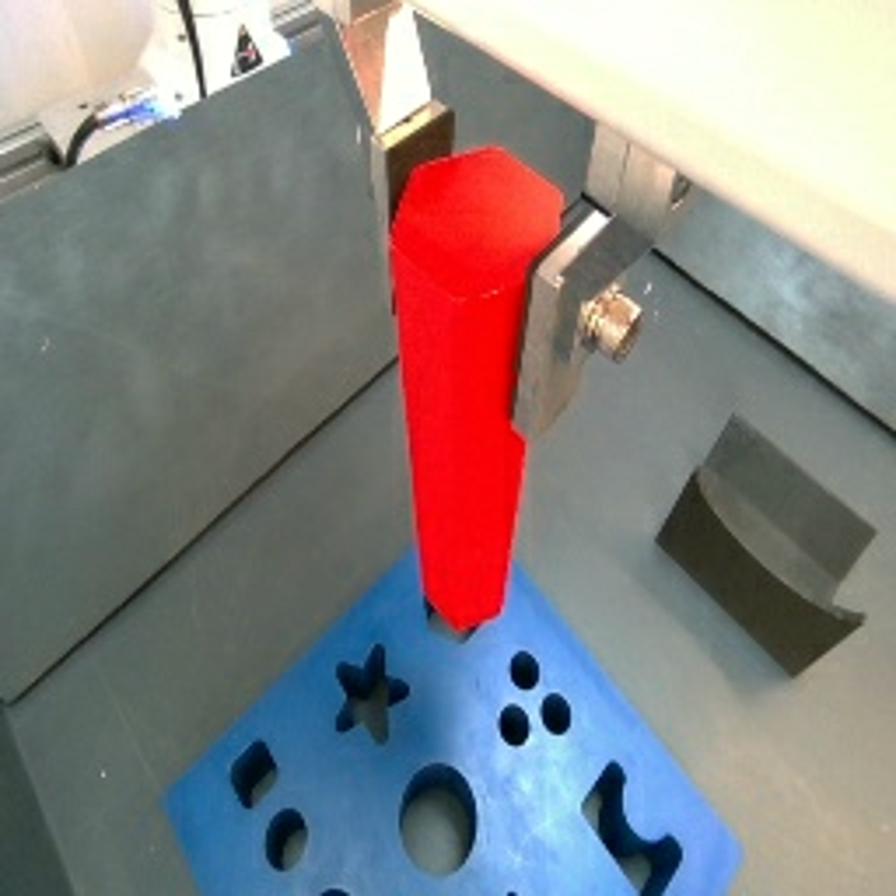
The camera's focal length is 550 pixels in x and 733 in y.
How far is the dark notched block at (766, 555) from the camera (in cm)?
40.3
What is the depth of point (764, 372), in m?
0.533
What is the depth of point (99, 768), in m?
0.352
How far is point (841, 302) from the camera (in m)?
0.491
